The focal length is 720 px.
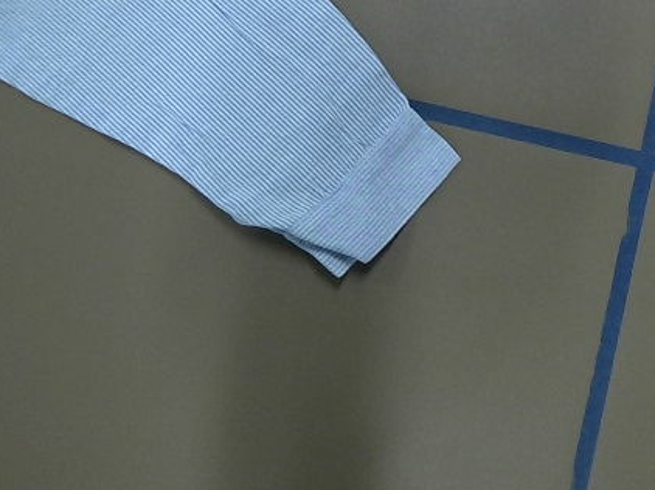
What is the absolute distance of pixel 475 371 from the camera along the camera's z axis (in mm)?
398

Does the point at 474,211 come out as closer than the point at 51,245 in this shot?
Yes

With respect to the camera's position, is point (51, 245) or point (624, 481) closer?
point (624, 481)

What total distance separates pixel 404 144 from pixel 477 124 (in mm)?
43

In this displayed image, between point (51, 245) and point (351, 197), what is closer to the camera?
point (351, 197)

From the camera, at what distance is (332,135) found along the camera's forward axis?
1.321 ft

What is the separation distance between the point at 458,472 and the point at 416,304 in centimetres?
9.4

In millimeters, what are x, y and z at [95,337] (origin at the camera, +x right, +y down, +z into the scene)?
(-130, 52, 423)

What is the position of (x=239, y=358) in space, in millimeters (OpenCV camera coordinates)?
(-49, 64, 414)

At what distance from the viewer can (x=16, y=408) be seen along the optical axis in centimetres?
42.9

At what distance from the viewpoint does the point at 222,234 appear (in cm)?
41.7

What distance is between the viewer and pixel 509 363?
1.300ft

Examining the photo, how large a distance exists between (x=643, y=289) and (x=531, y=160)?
0.309 ft

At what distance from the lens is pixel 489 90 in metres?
0.397

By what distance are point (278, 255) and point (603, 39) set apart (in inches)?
8.72

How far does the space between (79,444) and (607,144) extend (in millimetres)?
341

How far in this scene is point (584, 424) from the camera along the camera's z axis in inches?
15.40

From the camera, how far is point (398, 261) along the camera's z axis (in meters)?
0.404

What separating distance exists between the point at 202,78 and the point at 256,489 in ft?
0.765

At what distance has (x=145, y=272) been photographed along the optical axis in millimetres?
421

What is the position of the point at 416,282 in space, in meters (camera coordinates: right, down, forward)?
(0.050, 0.021, 0.403)
